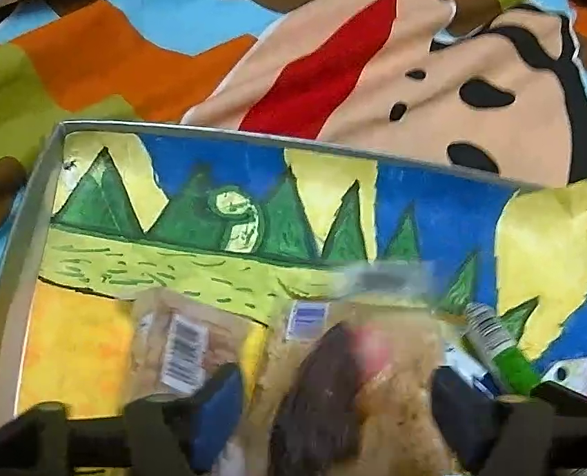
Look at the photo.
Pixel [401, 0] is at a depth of 0.38 meters.
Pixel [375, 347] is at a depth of 0.20 meters.
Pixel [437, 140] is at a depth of 0.32 meters.
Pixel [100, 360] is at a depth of 0.19 meters.
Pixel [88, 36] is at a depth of 0.28 meters.
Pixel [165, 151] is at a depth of 0.25 meters.
